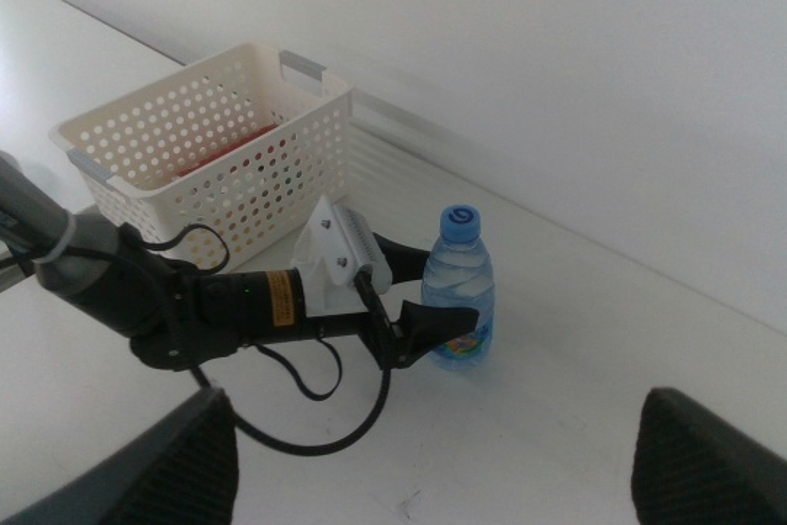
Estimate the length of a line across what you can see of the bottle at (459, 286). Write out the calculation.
Real span ~ 6.0 cm
Edge pixels: (421, 286), (494, 286)
Span in the image = 494 - 421 = 73 px
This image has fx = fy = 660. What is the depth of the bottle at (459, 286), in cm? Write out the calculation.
Distance = focal length * real span / span in the image = 660 * 6.0 / 73 = 54.2 cm
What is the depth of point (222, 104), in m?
0.792
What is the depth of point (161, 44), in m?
1.151
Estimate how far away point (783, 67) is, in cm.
50.3
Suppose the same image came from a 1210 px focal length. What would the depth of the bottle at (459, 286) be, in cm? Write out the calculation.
Distance = focal length * real span / span in the image = 1210 * 6.0 / 73 = 99.5 cm
